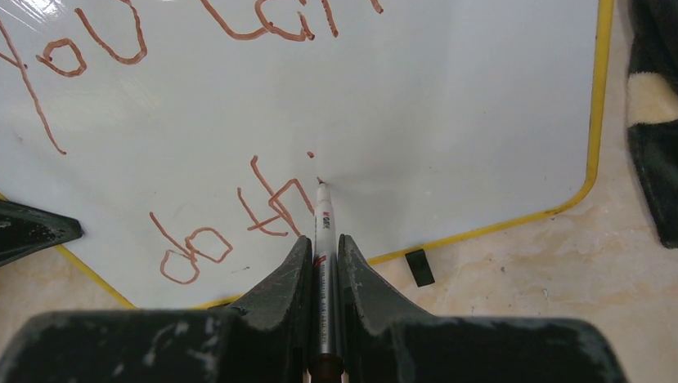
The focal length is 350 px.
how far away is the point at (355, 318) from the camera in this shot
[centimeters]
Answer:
7.1 centimeters
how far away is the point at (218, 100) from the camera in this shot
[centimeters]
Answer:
18.4 centimeters
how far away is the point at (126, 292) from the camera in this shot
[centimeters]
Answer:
26.7 centimeters
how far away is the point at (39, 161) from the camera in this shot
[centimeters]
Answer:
20.2 centimeters
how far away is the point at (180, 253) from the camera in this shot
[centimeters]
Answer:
24.7 centimeters
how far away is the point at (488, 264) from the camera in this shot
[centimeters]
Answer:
25.7 centimeters
